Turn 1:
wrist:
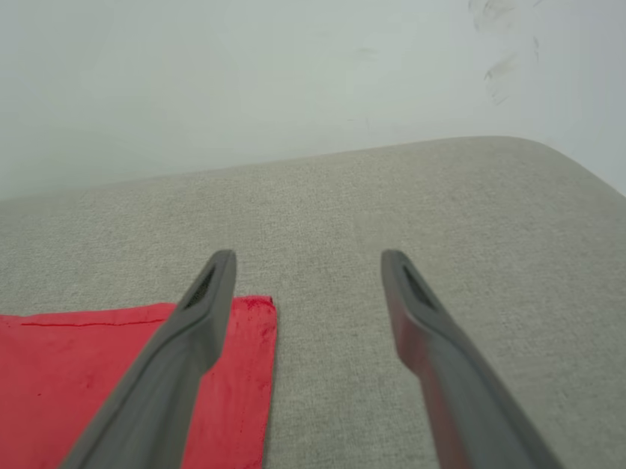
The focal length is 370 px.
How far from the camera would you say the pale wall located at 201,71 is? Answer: 20.6 inches
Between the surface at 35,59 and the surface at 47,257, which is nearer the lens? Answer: the surface at 47,257
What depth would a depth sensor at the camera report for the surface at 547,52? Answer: 21.6 inches
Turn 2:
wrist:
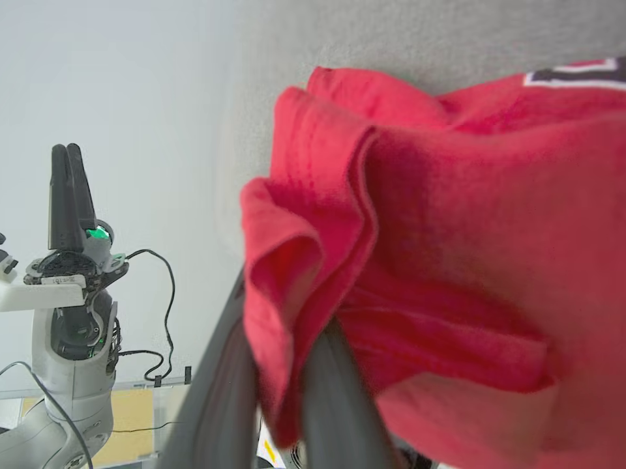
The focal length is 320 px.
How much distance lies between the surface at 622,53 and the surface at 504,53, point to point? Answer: 1.7 inches
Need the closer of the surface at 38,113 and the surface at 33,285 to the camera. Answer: the surface at 33,285
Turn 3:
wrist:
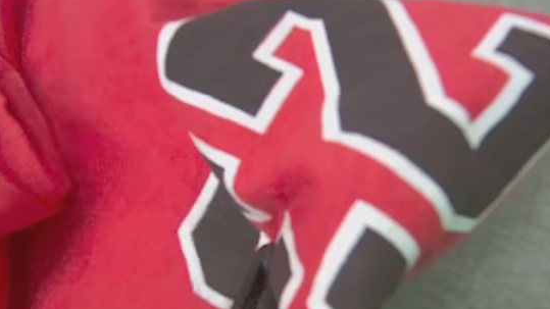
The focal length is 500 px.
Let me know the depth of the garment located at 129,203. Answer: 6.7 inches
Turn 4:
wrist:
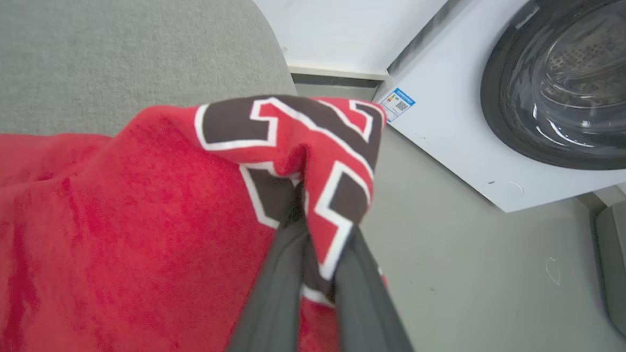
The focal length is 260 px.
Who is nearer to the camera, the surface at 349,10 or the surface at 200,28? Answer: the surface at 200,28
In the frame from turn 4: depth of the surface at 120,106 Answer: 6.2 inches
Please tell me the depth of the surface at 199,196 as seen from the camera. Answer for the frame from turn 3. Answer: 6.1 inches
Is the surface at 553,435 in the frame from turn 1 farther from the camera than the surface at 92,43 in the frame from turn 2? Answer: no
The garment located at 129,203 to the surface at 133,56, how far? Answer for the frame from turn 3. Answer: 1.9 inches
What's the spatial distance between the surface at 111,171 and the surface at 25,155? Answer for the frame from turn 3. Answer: 1.1 inches
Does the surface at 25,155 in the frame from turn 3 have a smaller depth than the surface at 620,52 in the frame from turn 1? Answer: yes
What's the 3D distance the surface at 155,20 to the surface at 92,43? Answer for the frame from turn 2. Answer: 5.0 inches
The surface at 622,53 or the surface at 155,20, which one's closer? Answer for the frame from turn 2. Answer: the surface at 622,53
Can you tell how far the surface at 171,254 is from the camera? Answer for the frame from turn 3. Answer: 6.2 inches
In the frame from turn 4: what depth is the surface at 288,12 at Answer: 20.9 inches
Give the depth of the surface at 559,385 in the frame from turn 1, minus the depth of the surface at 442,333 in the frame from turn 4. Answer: -14.0 inches
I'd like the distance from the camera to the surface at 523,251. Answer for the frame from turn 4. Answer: 29.4 inches
